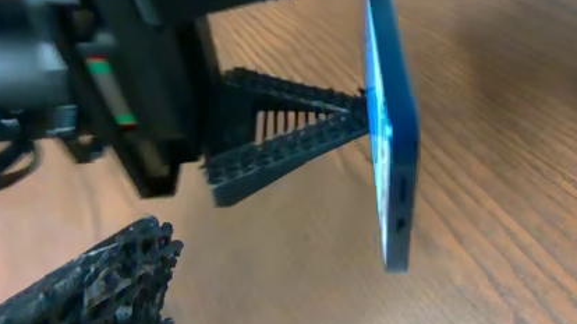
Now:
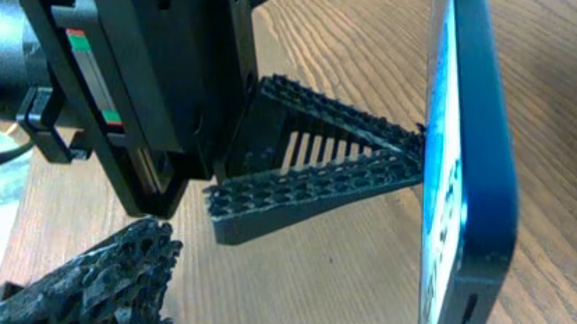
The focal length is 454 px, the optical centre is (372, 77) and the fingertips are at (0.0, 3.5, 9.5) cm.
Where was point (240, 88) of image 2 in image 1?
[210, 83]
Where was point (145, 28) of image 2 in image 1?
[151, 50]
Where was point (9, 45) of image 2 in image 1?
[35, 77]
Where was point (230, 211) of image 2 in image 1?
[224, 179]
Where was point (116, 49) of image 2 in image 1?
[130, 68]
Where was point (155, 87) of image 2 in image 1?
[160, 91]
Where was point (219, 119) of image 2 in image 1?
[197, 110]
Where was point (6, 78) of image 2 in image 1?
[34, 103]
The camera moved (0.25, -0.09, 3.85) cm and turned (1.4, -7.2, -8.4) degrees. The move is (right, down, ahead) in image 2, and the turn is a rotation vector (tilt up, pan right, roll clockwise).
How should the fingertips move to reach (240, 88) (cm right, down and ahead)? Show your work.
In image 1: (210, 83)
Lens distortion: small
With the camera's turn undone = (210, 83) rotated by (-1.4, 7.2, 8.4) degrees = (272, 75)
Parallax in x = 272 - 240 = 32 px
Pixels from centre = 272 - 372 = -100 px
Depth = (focal length · move right - pixels from centre · move ahead) / parallax = (454 · 0.25 - (-100) · 3.85) / 32 = (113.5 - (-385)) / 32 = 498.5 / 32 = 15.6 cm
Right of the camera = (x - centre x) · depth / focal length = (240 - 372) · 15.6 / 454 = -4.5 cm
Down from the camera = (y - centre y) · depth / focal length = (88 - 77) · 15.6 / 454 = 0.4 cm
From the fingertips = (right, down, depth) - fingertips = (-4.5, 0.4, 15.6) - (0.0, 3.5, 9.5) = (-4.5, -3.1, 6.1) cm
If I closed now, would that point be between the fingertips? no
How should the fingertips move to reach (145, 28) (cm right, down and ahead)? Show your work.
In image 1: (151, 50)
Lens distortion: small
With the camera's turn undone = (151, 50) rotated by (-1.4, 7.2, 8.4) degrees = (223, 36)
Parallax in x = 223 - 145 = 78 px
Pixels from centre = 223 - 372 = -149 px
Depth = (focal length · move right - pixels from centre · move ahead) / parallax = (454 · 0.25 - (-149) · 3.85) / 78 = (113.5 - (-573.65)) / 78 = 687.15 / 78 = 8.8 cm
Right of the camera = (x - centre x) · depth / focal length = (145 - 372) · 8.8 / 454 = -4.4 cm
Down from the camera = (y - centre y) · depth / focal length = (28 - 77) · 8.8 / 454 = -0.9 cm
From the fingertips = (right, down, depth) - fingertips = (-4.4, -0.9, 8.8) - (0.0, 3.5, 9.5) = (-4.4, -4.4, -0.7) cm
If I closed now, would that point be between the fingertips? no
